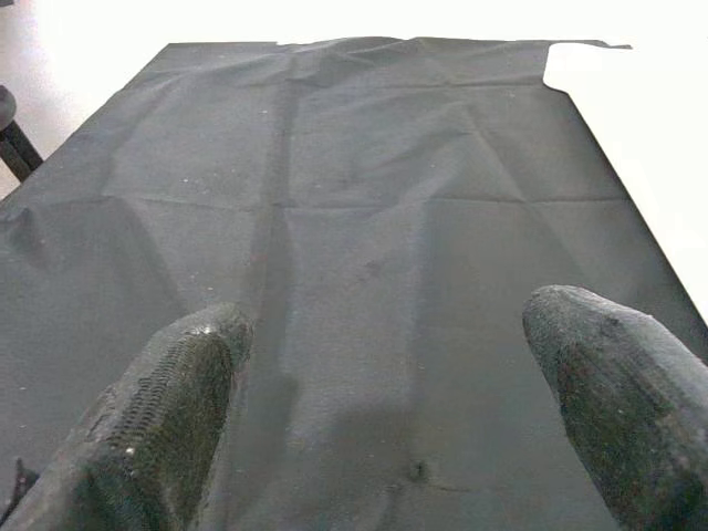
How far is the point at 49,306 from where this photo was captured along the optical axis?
0.245m

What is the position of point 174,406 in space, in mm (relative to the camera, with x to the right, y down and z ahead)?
(-28, 21, 68)

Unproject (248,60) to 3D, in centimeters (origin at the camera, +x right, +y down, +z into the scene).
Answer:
(-13.0, -24.7, 53.2)

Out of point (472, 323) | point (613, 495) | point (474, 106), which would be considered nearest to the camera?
point (613, 495)

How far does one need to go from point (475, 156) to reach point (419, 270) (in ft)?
0.472

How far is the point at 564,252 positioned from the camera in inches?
10.63

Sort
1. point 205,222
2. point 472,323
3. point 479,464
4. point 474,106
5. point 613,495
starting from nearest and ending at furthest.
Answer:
point 613,495 < point 479,464 < point 472,323 < point 205,222 < point 474,106

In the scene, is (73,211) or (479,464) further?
(73,211)

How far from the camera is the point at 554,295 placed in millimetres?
95

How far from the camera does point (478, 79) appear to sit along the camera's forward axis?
1.566ft

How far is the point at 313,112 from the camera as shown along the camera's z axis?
0.424 meters

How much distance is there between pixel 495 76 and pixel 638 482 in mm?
488

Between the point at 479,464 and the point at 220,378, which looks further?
the point at 479,464

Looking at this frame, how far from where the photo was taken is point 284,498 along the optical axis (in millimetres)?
172

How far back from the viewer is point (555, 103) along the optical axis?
16.96 inches

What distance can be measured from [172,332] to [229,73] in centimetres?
49.4

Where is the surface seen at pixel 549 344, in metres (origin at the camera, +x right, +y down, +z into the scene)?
(0.039, 0.016, 0.090)

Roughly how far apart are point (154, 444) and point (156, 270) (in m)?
0.223

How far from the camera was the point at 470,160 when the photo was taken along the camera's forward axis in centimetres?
35.1

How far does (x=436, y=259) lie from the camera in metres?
0.268

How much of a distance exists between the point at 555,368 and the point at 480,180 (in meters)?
0.262

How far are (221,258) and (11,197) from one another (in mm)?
180
